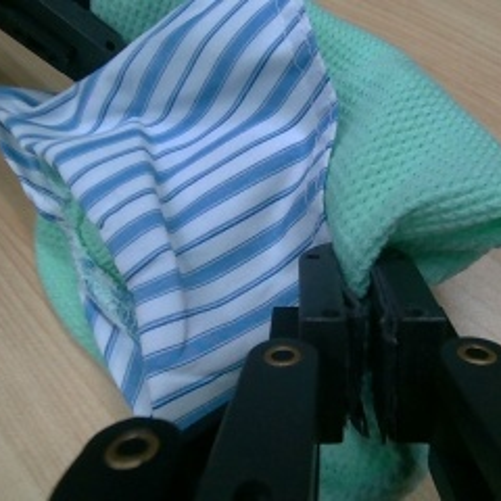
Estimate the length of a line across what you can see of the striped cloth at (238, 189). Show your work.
Real size: about 7.0 cm
Edges: (76, 262), (331, 148)
Size in pixels = sqrt((331 - 76)^2 + (262 - 148)^2) = 279 px
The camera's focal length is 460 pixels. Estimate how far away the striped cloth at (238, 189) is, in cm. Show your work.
Distance = focal length * real size / size in pixels = 460 * 7.0 / 279 = 11.5 cm
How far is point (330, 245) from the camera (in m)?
0.10
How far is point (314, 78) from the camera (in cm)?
11.1
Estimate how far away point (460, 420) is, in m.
0.06
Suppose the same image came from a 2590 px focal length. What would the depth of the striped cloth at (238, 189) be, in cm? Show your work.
Distance = focal length * real size / size in pixels = 2590 * 7.0 / 279 = 65.0 cm
